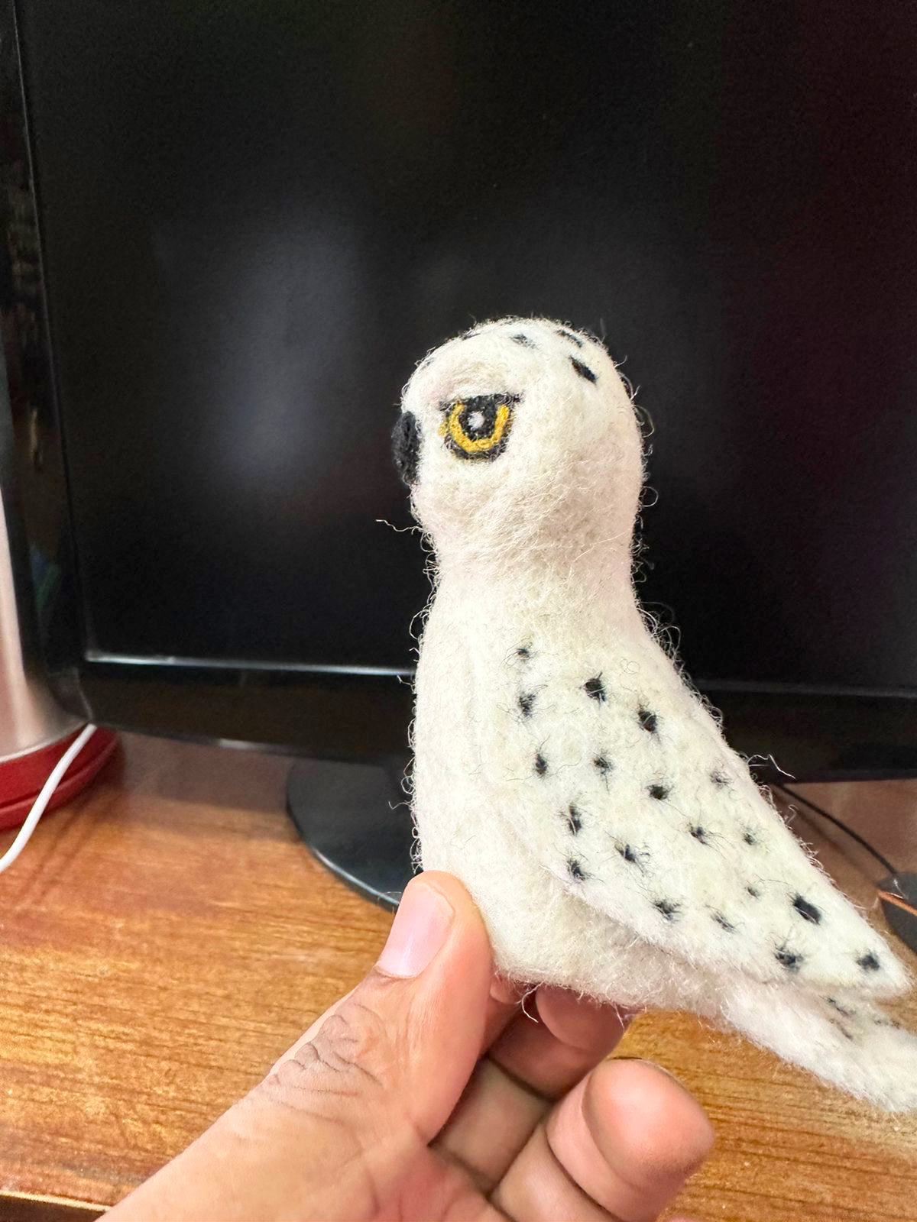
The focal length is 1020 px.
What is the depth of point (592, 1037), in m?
0.224
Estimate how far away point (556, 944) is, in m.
0.176
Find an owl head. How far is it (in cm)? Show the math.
Pixel: (520, 443)
Edge pixels: (405, 399), (639, 486)
Apparent span = sqrt((639 - 405)^2 + (486 - 399)^2) = 250 px
True span: about 4.5 cm
Depth = focal length * true span / apparent span = 1020 * 4.5 / 250 = 18.4 cm
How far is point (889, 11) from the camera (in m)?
0.237
